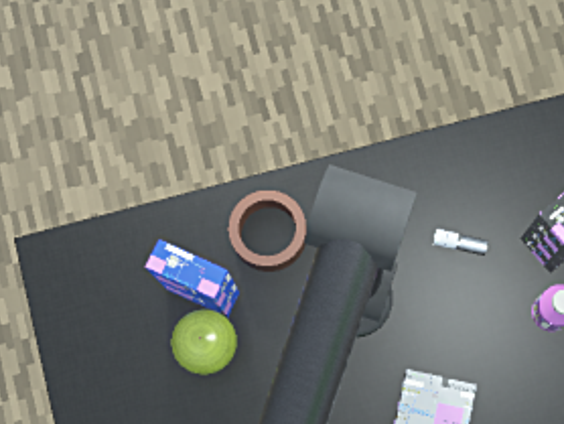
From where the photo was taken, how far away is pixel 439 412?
1.52m

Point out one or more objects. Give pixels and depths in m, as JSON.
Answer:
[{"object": "bottle", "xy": [556, 309], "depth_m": 1.474}]

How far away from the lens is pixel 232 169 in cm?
262.3

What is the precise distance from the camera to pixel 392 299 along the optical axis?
1.56m

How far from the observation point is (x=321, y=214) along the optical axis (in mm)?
1032

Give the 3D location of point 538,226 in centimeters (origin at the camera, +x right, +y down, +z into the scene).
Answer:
(32.3, 1.8, 148.4)

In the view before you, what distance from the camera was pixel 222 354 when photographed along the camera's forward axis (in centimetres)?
152.4

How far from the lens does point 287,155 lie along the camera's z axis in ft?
8.61

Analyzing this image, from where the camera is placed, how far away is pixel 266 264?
156.2 centimetres

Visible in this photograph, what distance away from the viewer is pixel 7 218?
2.62 m
